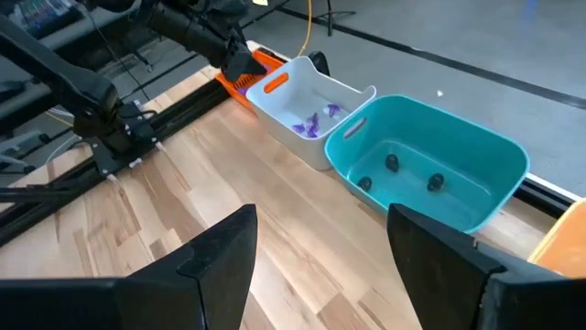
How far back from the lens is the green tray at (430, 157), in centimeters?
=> 42.4
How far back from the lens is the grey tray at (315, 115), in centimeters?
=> 54.5
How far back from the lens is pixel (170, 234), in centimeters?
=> 45.7
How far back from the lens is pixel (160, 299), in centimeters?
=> 4.4
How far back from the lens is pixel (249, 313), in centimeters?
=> 35.3
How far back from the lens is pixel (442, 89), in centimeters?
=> 173.5
